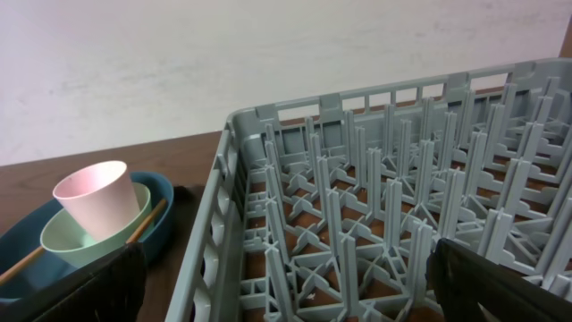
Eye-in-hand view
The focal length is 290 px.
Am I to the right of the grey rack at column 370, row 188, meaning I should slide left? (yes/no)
no
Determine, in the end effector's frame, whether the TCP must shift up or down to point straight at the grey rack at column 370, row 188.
down
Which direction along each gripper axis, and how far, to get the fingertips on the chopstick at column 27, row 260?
26.6 centimeters to the left; 14.7 centimeters down; 15.3 centimeters forward
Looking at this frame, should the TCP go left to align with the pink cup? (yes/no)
yes
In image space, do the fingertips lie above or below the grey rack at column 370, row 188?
below
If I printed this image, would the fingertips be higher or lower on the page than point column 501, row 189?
lower
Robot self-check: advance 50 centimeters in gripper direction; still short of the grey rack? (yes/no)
no
